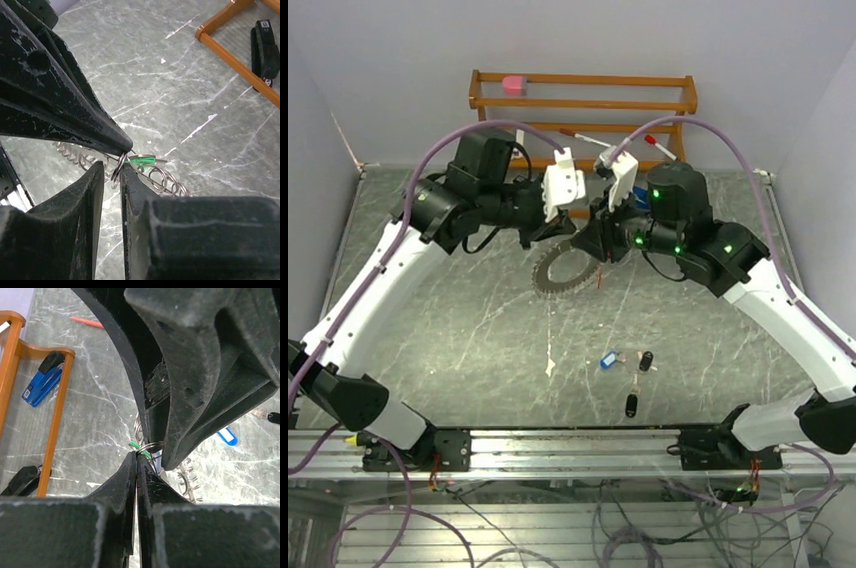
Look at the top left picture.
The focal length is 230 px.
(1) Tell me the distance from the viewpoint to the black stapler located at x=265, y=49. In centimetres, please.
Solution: 44.4 centimetres.
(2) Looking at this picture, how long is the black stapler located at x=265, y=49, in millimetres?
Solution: 137 millimetres.
